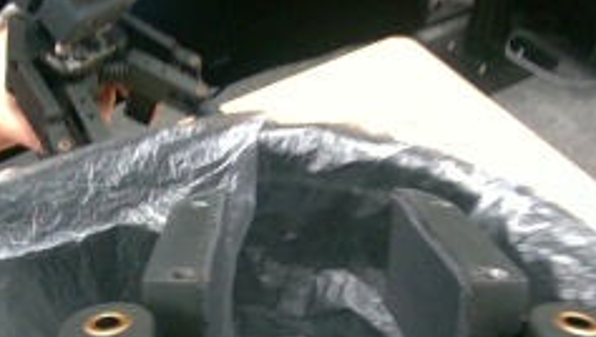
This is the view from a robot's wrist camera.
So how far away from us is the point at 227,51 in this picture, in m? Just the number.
1.354
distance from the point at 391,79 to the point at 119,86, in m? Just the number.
0.369
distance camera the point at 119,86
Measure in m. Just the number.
0.307
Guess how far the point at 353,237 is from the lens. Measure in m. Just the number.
0.167
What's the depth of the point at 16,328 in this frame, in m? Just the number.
0.151
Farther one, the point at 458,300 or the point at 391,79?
point at 391,79
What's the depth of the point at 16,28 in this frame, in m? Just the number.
0.264
